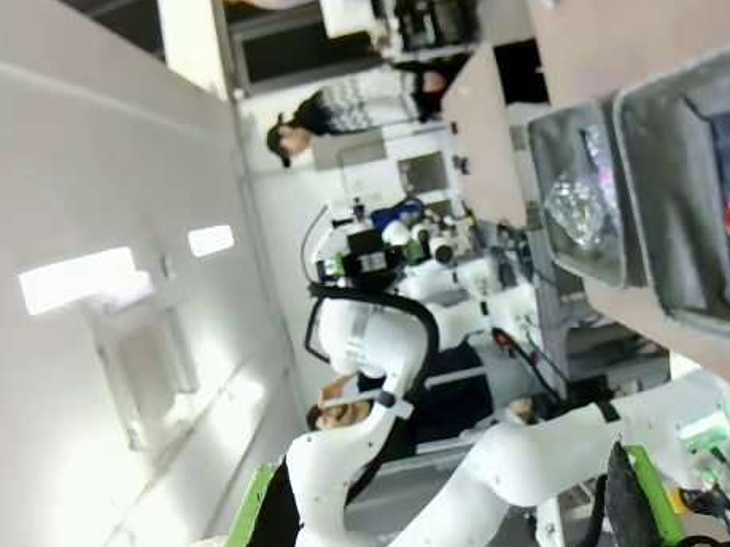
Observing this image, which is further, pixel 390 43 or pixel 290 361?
pixel 290 361

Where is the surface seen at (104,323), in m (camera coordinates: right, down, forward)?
(-1.282, 0.227, 2.657)

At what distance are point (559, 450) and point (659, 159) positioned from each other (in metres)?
0.458

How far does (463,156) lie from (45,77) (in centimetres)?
205.9

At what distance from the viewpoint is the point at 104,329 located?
2645 mm

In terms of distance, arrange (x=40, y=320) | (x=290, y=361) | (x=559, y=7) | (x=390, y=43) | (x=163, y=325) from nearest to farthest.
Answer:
(x=559, y=7) < (x=40, y=320) < (x=163, y=325) < (x=390, y=43) < (x=290, y=361)

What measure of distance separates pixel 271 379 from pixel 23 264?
10.372 feet

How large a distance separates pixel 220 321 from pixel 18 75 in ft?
7.973

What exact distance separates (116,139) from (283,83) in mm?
3049

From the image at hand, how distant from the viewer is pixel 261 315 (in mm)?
5318

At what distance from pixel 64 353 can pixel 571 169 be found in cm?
218.3

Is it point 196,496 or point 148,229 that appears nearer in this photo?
point 196,496

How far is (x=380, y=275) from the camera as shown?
78.3cm

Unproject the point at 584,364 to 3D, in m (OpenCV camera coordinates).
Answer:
(0.770, 0.318, 1.931)

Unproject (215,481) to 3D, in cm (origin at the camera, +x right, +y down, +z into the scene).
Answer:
(-92.8, 124.1, 330.9)

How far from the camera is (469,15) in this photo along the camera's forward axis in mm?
4549

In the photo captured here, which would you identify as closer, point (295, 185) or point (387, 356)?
point (387, 356)

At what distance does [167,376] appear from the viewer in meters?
3.172

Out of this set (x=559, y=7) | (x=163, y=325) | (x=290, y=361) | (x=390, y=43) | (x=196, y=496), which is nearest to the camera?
(x=559, y=7)

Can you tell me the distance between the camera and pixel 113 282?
9.385 ft

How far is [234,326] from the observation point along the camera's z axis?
4504 millimetres

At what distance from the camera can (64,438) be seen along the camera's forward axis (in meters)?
2.073

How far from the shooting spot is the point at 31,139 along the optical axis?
2.313 meters
